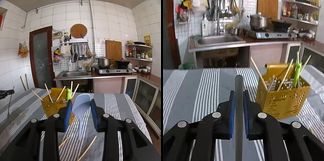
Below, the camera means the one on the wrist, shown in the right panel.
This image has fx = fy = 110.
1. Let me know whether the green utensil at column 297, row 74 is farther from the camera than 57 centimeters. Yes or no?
No.
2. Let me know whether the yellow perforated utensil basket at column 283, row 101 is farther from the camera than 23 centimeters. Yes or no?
Yes.
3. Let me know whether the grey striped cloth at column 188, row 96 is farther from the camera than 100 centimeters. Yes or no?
No.
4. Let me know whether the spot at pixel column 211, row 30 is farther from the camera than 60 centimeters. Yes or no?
Yes.
